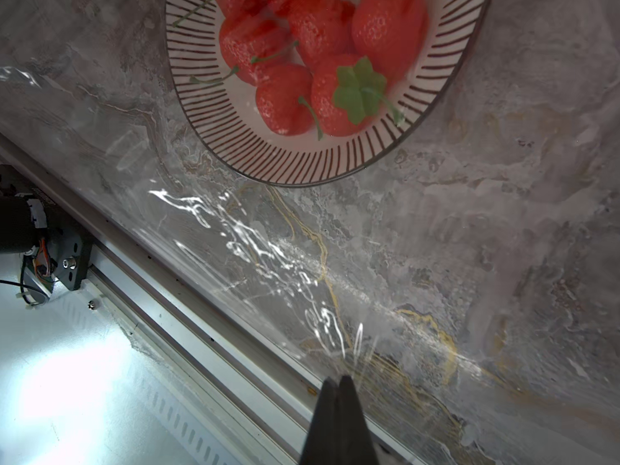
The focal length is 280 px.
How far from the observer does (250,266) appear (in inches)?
9.37

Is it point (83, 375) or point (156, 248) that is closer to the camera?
point (156, 248)

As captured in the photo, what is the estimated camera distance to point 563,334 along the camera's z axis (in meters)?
0.142

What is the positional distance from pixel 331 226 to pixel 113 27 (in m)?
0.292

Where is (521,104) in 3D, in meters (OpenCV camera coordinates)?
(0.113, -0.064, 0.141)

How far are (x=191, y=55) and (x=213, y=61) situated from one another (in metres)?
0.014

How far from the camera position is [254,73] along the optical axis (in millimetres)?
178

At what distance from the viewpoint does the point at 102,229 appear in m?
0.331

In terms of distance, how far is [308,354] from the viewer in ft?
0.718

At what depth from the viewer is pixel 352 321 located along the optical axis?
199mm

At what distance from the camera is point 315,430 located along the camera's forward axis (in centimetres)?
7.2

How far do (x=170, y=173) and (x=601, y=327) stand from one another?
12.89 inches

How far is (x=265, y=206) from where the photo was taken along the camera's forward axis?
22.5 centimetres

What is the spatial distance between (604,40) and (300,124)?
158 mm

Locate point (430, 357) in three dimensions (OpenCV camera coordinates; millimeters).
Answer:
(79, 75, 176)

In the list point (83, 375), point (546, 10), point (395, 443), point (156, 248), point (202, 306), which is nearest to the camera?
point (546, 10)

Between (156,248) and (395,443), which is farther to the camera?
(156,248)

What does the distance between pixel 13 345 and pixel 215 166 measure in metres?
0.462

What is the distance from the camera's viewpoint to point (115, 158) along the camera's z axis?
0.309 metres

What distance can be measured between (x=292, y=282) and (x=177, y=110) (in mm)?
177

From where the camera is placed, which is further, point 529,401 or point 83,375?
point 83,375

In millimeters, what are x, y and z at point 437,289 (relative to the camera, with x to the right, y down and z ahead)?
(80, 33, 170)

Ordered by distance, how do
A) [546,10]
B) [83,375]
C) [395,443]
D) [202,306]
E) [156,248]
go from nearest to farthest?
1. [546,10]
2. [395,443]
3. [202,306]
4. [156,248]
5. [83,375]
